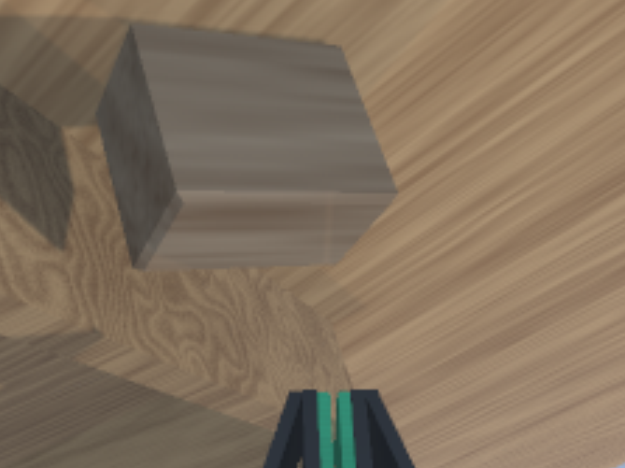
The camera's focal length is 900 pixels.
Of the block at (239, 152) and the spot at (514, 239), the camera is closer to the block at (239, 152).
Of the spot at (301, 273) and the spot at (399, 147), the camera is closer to the spot at (399, 147).
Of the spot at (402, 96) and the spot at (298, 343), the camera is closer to the spot at (402, 96).
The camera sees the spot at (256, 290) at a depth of 0.17 m.
